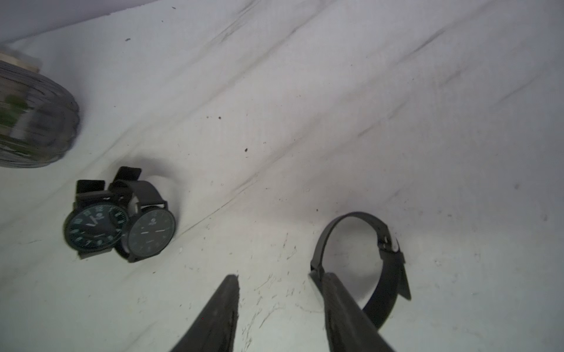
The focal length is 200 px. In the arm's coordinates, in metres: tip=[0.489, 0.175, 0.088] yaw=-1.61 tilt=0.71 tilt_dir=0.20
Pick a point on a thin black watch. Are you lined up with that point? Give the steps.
Thin black watch: at (392, 285)
Spot straight below the gripper: (297, 258)
Error right in the picture ≈ 0.067 m
Error up in the picture ≈ -0.012 m
Picture right, in the arm's axes = (cos(yaw), sin(yaw)) = (cos(-1.61), sin(-1.61)) = (-0.039, -0.999)
Picture up, in the arm's axes = (-sin(yaw), cos(yaw)) = (0.999, -0.039)
Move = error right × picture right + error up × picture up = 0.067 × (-0.039, -0.999) + (-0.012) × (0.999, -0.039) = (-0.015, -0.066) m
Target = tip + move = (0.489, 0.175) + (-0.015, -0.066) = (0.474, 0.109) m
Length of the move = √((-0.015)² + (-0.066)²) = 0.068 m
Lined up (within 0.02 m)? 0.068 ≥ 0.02, so no
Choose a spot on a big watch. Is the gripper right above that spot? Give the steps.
Big watch: at (149, 230)
Spot straight below the gripper: (297, 258)
Error right in the picture ≈ -0.120 m
Error up in the picture ≈ 0.019 m
Picture right, in the arm's axes = (cos(yaw), sin(yaw)) = (cos(-1.61), sin(-1.61)) = (-0.039, -0.999)
Picture up, in the arm's axes = (-sin(yaw), cos(yaw)) = (0.999, -0.039)
Move = error right × picture right + error up × picture up = -0.120 × (-0.039, -0.999) + 0.019 × (0.999, -0.039) = (0.024, 0.119) m
Target = tip + move = (0.489, 0.175) + (0.024, 0.119) = (0.513, 0.294) m
Length of the move = √(0.024² + 0.119²) = 0.121 m
Lined up (within 0.02 m)? 0.121 ≥ 0.02, so no
